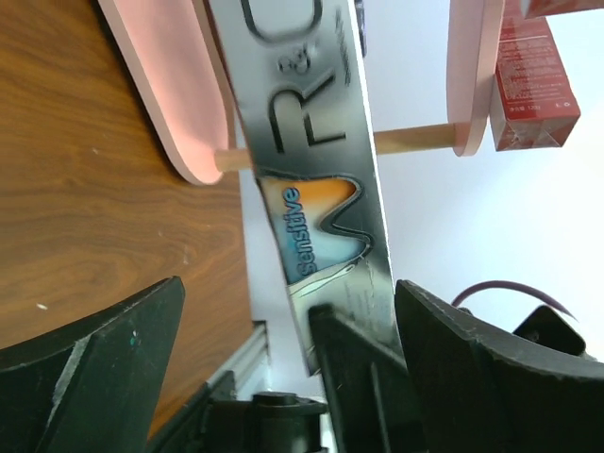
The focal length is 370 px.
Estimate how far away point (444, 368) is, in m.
0.098
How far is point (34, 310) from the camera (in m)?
0.254
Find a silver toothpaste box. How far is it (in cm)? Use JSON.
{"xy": [293, 58], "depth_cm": 12.6}
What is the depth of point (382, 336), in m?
0.169
